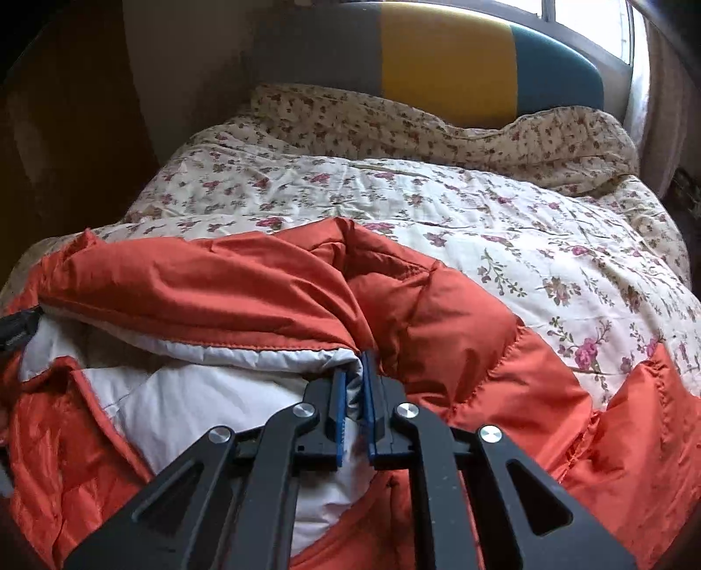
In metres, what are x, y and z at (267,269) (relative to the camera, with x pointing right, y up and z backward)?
(-0.036, 0.011, -0.114)

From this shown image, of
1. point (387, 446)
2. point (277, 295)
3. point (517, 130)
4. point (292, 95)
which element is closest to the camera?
point (387, 446)

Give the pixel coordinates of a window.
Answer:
(587, 22)

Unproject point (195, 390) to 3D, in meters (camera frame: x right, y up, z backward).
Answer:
(-0.062, -0.039, -0.091)

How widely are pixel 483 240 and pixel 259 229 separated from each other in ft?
0.605

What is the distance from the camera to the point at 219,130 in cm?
51.6

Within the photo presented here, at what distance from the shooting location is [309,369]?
3.97 inches

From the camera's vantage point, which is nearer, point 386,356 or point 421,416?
point 421,416

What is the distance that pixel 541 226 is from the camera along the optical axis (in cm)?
31.1

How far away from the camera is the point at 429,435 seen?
0.064 m

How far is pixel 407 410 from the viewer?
0.074m

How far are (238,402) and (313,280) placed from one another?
0.062 metres

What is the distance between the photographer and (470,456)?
6.3 centimetres

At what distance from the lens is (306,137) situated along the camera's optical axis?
2.120 ft

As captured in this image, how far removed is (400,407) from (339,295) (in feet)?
0.198

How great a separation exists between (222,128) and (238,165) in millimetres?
208

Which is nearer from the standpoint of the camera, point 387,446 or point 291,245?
point 387,446

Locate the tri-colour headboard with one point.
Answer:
(442, 57)

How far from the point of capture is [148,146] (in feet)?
3.522
